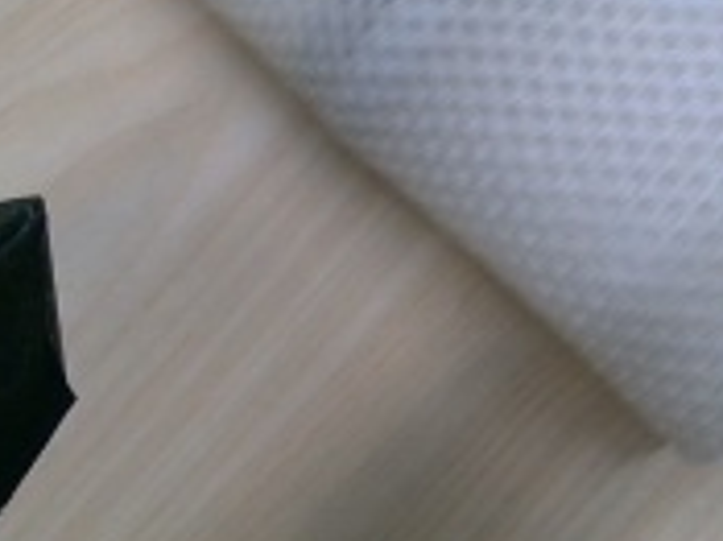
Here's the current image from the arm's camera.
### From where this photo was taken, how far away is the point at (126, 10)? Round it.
~17 cm

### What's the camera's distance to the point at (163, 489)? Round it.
~16 cm

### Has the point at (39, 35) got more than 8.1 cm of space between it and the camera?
yes

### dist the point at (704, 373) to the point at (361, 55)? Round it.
~8 cm

